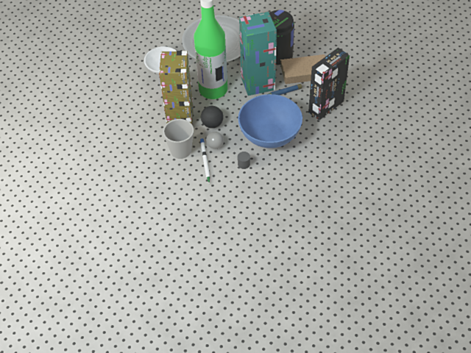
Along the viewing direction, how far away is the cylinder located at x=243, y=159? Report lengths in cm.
182
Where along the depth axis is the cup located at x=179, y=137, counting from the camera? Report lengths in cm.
188
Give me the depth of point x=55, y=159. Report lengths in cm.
187
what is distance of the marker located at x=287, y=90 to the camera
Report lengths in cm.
197
